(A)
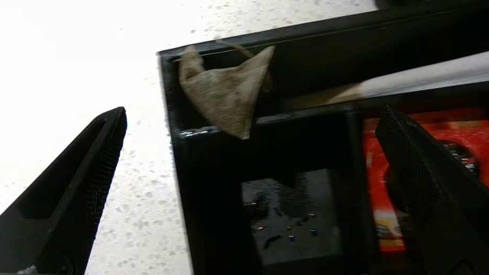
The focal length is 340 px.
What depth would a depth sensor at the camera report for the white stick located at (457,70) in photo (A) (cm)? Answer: about 15.2 centimeters
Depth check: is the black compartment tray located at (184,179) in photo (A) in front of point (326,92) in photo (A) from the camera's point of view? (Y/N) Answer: Y
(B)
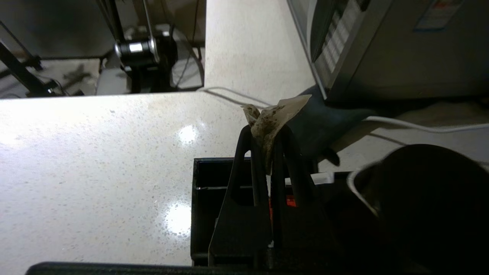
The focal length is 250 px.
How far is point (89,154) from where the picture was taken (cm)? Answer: about 41.9 centimeters
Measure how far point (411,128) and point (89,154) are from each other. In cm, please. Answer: about 57.5 centimeters
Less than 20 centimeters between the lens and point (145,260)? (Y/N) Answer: N
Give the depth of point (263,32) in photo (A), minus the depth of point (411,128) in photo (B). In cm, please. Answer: -30.4 centimeters
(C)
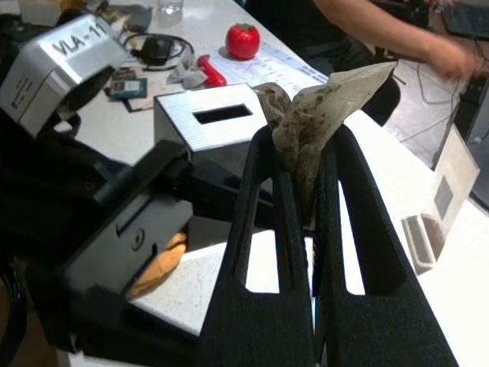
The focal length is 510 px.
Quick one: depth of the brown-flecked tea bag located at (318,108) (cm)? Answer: about 11.7 centimeters
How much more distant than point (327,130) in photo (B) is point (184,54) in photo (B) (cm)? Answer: about 94.7 centimeters
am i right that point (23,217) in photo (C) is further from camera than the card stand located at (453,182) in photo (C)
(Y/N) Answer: N
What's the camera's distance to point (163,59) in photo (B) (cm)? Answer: about 126.6 centimeters
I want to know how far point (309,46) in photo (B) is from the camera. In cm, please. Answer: about 45.9 centimeters
